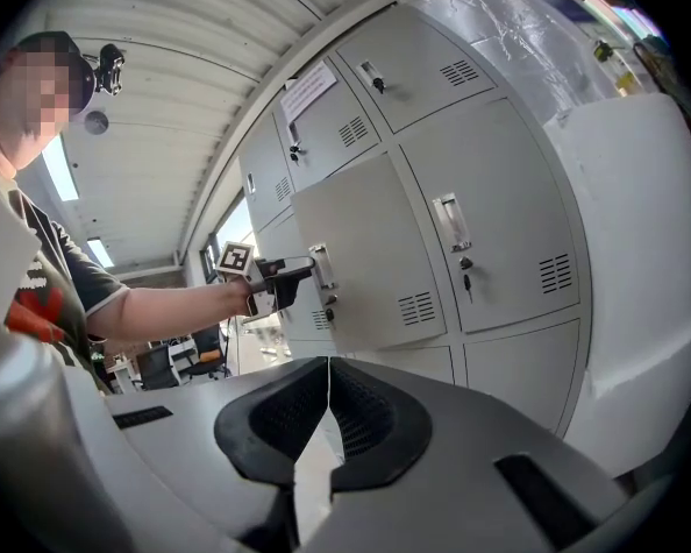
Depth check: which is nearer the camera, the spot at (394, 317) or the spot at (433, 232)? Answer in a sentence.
The nearer one is the spot at (433, 232).

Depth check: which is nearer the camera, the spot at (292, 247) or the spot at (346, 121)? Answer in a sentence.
The nearer one is the spot at (346, 121).

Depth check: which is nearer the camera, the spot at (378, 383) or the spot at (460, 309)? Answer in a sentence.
The nearer one is the spot at (378, 383).

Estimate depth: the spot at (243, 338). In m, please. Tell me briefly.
About 1.438 m.

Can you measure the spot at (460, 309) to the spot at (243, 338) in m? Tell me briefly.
Roughly 1.695 m.

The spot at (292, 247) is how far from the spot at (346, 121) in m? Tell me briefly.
Close to 0.399 m.

